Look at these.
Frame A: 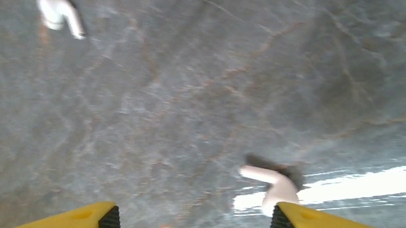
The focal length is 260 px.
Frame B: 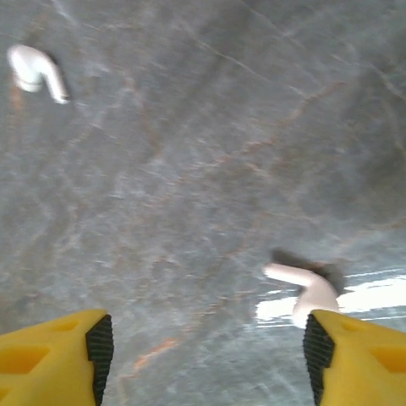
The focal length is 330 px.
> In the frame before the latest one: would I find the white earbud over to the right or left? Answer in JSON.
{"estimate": "left"}
